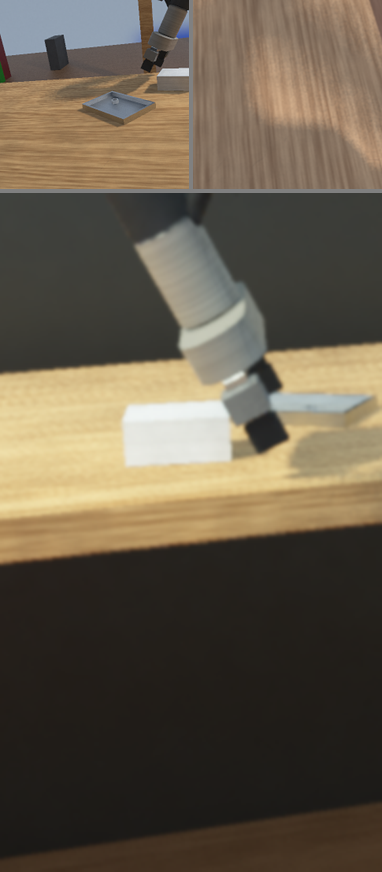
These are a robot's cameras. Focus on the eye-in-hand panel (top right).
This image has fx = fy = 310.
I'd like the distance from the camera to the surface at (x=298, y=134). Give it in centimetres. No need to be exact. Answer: The z-distance from the camera to the surface at (x=298, y=134) is 20 cm.
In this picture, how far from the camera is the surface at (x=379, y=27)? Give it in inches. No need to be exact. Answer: From the viewpoint of this photo, the surface at (x=379, y=27) is 41 in away.
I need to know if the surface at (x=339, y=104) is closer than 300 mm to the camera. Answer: Yes
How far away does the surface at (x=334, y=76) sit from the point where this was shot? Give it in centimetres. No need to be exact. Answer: The surface at (x=334, y=76) appears at a camera distance of 21 cm.
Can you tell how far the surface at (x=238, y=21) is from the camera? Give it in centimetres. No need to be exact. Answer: The distance from the camera to the surface at (x=238, y=21) is 26 cm.
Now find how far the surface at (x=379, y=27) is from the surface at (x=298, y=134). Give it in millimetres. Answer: The distance of the surface at (x=298, y=134) from the surface at (x=379, y=27) is about 921 mm.
